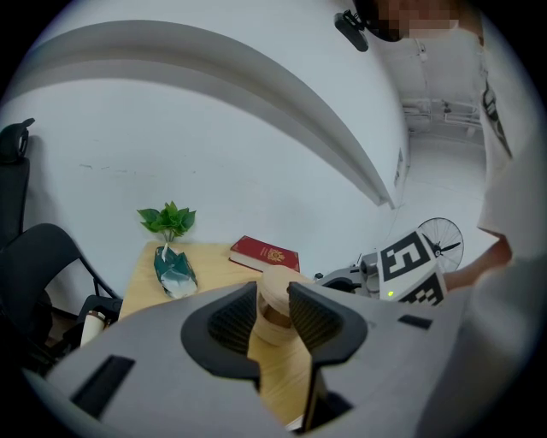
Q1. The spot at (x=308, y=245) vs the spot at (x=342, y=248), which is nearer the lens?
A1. The spot at (x=308, y=245).

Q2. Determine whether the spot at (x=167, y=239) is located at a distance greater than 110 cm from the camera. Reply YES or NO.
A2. NO.

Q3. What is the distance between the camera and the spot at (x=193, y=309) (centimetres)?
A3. 6.0 cm.

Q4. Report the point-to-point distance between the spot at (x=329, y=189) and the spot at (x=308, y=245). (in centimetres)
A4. 43.9 cm.

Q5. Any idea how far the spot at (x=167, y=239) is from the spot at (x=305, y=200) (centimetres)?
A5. 74.8 cm.

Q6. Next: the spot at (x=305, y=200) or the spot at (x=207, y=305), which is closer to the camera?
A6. The spot at (x=207, y=305).

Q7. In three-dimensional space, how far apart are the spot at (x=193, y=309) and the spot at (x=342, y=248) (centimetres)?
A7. 151.4 cm.

